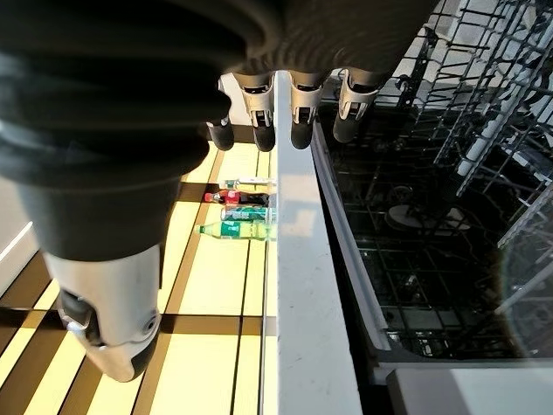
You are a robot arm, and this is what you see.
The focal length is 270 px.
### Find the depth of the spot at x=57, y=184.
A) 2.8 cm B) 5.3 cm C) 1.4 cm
B

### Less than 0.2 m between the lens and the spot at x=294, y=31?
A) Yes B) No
A

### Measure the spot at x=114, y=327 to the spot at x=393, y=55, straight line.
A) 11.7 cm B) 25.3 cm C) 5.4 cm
A

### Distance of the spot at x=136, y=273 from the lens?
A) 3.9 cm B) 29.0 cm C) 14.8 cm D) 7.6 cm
D

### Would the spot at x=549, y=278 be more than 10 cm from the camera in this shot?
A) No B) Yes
B

